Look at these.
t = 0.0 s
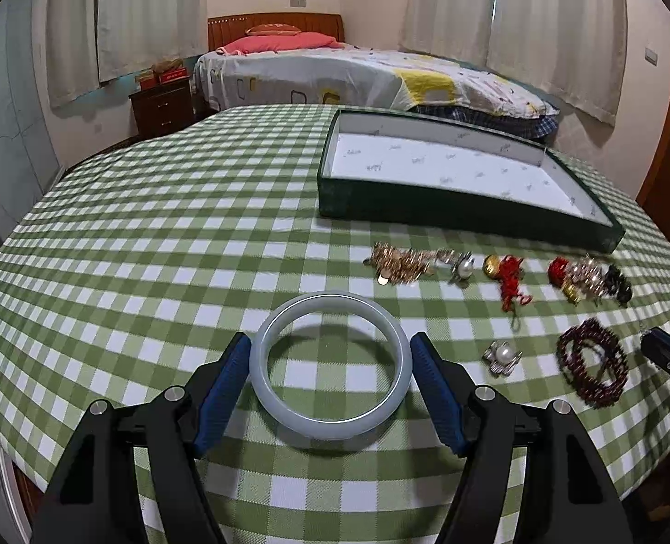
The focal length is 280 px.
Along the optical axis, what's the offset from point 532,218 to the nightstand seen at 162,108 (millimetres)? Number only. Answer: 1309
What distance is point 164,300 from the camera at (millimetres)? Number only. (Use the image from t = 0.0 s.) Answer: 156
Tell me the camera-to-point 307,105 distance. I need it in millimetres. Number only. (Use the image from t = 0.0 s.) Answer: 540
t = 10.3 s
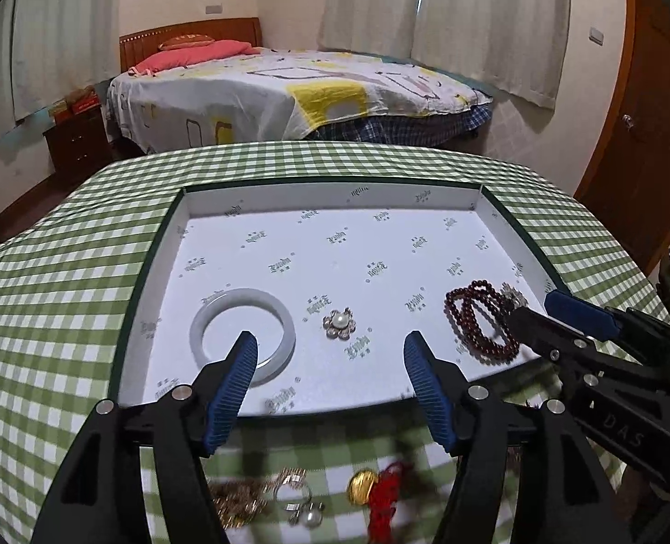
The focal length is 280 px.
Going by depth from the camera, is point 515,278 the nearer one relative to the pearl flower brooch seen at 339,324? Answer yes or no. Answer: no
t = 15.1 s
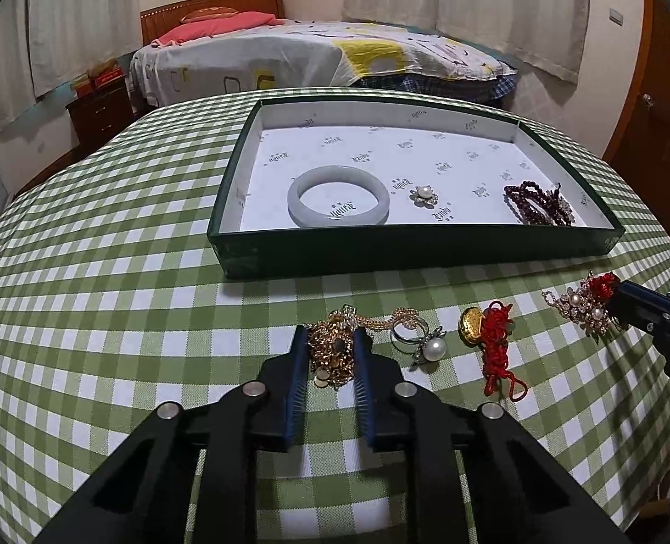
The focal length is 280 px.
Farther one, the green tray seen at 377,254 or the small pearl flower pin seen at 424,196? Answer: small pearl flower pin
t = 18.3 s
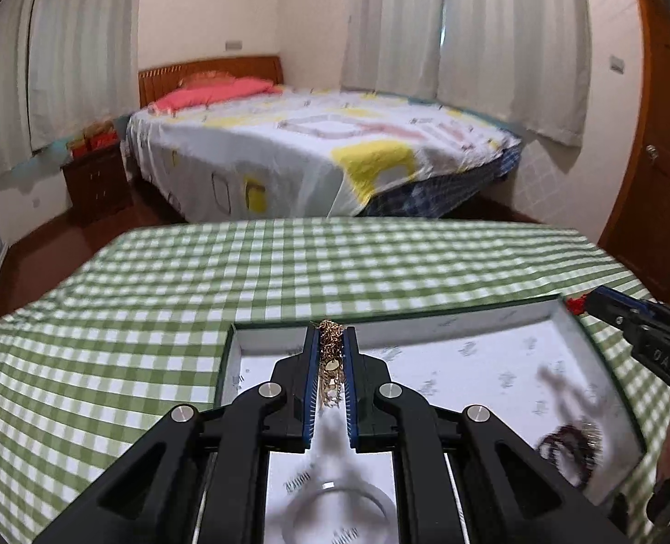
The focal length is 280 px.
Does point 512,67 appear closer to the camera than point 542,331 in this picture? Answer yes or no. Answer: no
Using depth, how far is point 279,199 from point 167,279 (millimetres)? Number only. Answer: 295
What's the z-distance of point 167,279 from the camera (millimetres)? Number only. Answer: 314
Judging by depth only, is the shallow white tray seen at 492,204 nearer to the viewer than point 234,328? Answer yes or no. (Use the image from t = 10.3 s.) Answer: no
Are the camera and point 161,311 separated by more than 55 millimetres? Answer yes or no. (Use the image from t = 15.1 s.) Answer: yes
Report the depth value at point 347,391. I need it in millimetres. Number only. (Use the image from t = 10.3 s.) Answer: 159
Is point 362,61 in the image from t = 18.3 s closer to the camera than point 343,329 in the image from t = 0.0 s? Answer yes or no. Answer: no
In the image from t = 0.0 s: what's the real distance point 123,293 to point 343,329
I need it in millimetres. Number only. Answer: 153
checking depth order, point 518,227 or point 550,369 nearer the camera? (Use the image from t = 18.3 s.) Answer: point 550,369
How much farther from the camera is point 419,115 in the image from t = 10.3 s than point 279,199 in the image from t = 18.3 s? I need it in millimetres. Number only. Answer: 232
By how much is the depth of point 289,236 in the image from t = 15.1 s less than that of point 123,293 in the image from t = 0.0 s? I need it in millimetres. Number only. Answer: 27
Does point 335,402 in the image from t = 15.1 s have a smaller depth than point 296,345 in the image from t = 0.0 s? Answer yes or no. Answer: yes
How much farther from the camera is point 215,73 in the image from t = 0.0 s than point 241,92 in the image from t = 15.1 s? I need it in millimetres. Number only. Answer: 922
